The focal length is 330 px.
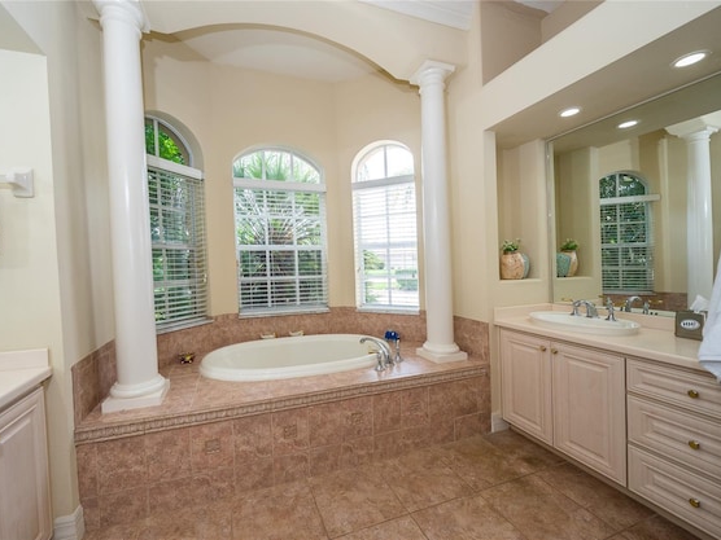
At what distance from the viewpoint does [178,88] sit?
9.07 ft

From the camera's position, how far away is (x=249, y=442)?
186 centimetres

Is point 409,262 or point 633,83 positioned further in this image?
point 409,262

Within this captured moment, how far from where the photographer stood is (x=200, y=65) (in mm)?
2941

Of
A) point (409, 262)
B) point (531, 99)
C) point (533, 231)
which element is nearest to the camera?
point (531, 99)

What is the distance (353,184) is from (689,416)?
9.65 feet

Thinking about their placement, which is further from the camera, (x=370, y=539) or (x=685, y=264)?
(x=685, y=264)

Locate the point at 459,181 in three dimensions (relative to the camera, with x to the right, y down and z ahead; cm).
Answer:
(80, -72, 268)

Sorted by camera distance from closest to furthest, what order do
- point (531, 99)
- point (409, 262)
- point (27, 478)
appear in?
point (27, 478) → point (531, 99) → point (409, 262)

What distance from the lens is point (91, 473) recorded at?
5.34 ft

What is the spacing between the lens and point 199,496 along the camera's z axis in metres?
1.77

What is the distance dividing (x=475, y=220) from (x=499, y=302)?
2.13ft

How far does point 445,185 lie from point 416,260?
0.90 metres

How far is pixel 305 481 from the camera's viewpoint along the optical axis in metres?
1.94

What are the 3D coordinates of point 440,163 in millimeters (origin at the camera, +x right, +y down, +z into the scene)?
(618, -825, 2560)

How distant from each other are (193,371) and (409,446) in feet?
5.47

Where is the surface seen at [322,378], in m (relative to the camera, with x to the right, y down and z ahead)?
(-0.26, 0.72, 2.19)

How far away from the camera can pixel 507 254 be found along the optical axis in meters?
2.62

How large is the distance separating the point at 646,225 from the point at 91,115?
135 inches

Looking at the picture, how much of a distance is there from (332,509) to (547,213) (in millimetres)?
2532

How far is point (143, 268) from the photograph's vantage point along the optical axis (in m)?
1.85

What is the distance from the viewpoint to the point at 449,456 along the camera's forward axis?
2.18 m
